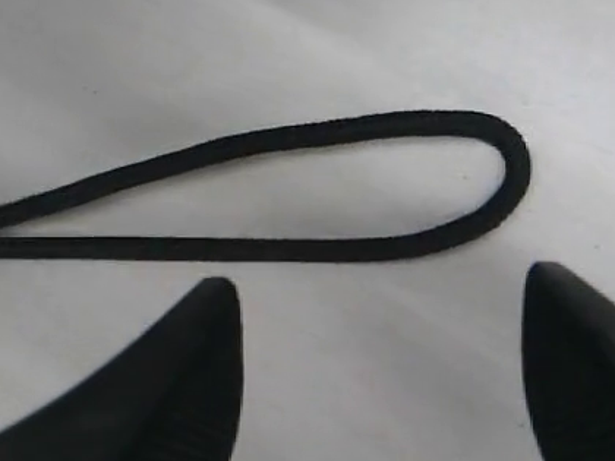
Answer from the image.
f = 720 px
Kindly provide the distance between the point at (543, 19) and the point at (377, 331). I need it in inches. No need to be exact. Approx. 4 in
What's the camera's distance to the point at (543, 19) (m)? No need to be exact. Approx. 0.19 m
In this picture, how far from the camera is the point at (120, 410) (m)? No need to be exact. Approx. 0.08 m
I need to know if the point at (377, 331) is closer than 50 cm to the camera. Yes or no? Yes
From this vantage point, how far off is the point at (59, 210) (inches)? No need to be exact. Approx. 9 in
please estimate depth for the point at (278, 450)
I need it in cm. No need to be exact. Approx. 22 cm
